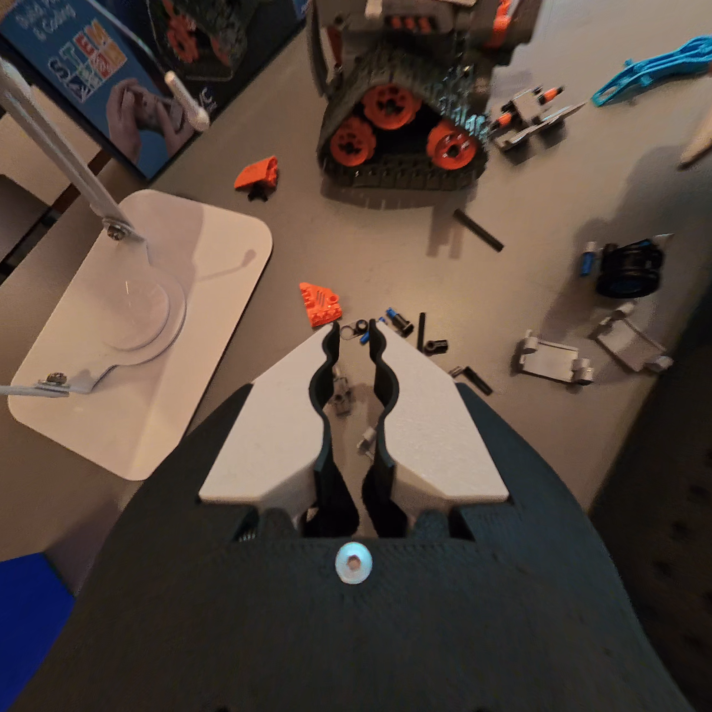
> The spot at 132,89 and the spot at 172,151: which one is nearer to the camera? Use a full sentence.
The nearer to the camera, of the spot at 132,89 and the spot at 172,151, is the spot at 132,89.
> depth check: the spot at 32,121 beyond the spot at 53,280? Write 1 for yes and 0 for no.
0
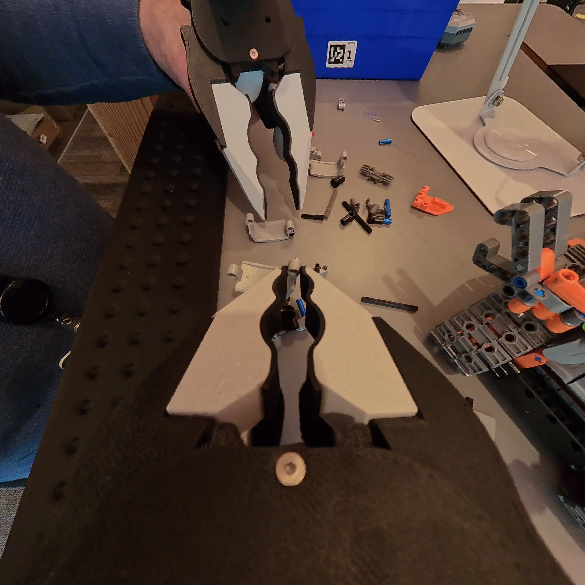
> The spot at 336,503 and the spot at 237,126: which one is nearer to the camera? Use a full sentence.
The nearer to the camera, of the spot at 336,503 and the spot at 237,126, is the spot at 336,503.
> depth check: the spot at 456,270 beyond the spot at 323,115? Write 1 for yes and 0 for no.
0
